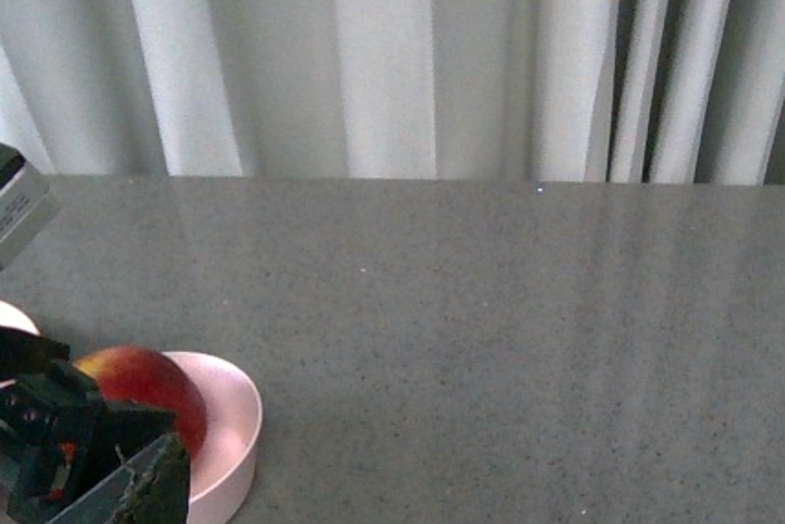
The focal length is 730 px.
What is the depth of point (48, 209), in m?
0.267
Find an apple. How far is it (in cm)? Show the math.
Location: (139, 374)
Endpoints: (97, 350), (205, 424)
Span in pixels = √((205 - 97)² + (424 - 350)²) = 131 px
Real span ≈ 6.8 cm
Distance from the camera = focal length · real span / span in pixels = 730 · 6.8 / 131 = 37.9 cm
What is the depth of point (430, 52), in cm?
65.2
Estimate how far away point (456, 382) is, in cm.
47.2
